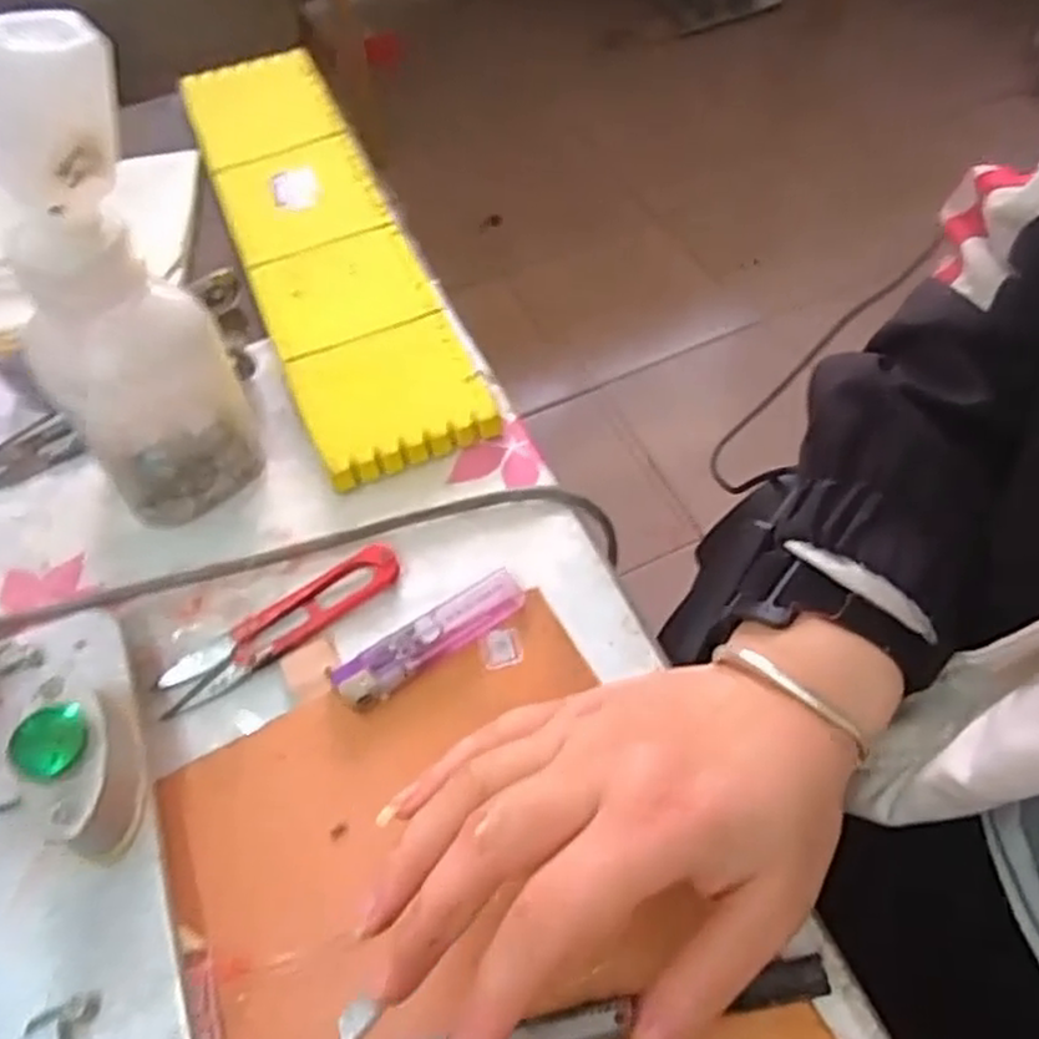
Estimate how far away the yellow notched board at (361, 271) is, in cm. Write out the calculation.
Endpoints: (235, 64), (426, 461)
Physical size ≈ 23.5 cm
Size in the image = √((426 - 235)² + (461 - 64)²) = 441 px
Focal length ≈ 880 px
Distance from the camera = focal length × physical size / size in the image = 880 × 23.5 / 441 = 46.9 cm
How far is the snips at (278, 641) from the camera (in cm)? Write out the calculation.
Endpoints: (160, 716), (399, 570)
Physical size ≈ 11.0 cm
Size in the image = √((399 - 160)² + (716 - 570)²) = 280 px
Distance from the camera = focal length × physical size / size in the image = 880 × 11.0 / 280 = 34.6 cm
